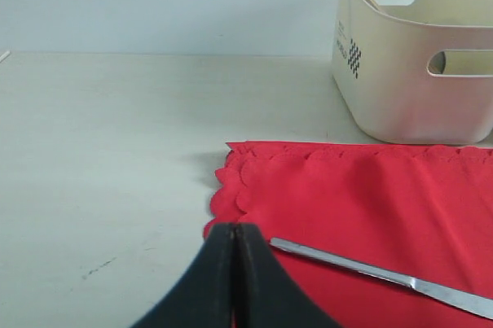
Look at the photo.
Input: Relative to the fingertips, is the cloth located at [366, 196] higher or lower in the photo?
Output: higher
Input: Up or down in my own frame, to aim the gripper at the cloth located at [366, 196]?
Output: down
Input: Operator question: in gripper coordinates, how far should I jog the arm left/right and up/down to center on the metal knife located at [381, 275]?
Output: right by 11.0 cm; down by 12.8 cm
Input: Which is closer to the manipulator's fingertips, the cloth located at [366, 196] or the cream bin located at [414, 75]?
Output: the cloth
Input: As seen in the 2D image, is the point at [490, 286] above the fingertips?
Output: no
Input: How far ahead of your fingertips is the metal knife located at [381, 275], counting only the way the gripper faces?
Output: approximately 15.1 cm
